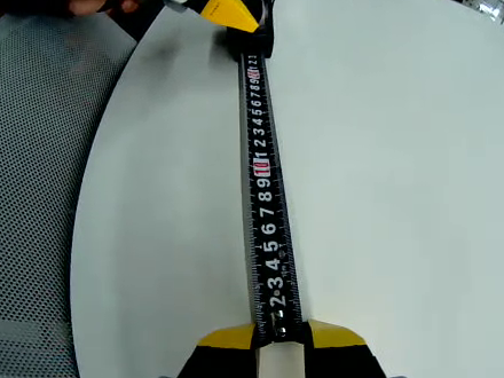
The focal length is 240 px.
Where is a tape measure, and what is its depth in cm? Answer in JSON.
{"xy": [272, 270], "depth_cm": 12.2}
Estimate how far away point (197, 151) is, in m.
0.171
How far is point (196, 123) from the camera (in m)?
0.182
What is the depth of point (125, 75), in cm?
22.5
